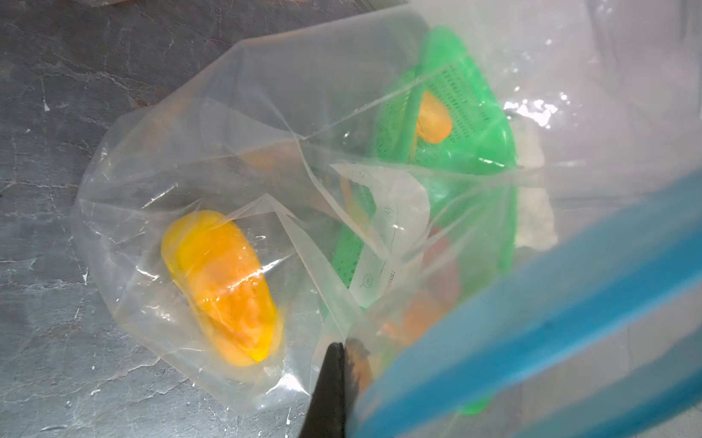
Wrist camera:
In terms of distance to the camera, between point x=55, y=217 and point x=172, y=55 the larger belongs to point x=172, y=55.
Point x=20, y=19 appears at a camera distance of 162 millimetres.
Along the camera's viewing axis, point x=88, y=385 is 185 millimetres out.
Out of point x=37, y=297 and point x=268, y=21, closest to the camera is point x=37, y=297.
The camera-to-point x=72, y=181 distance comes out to 179 millimetres.
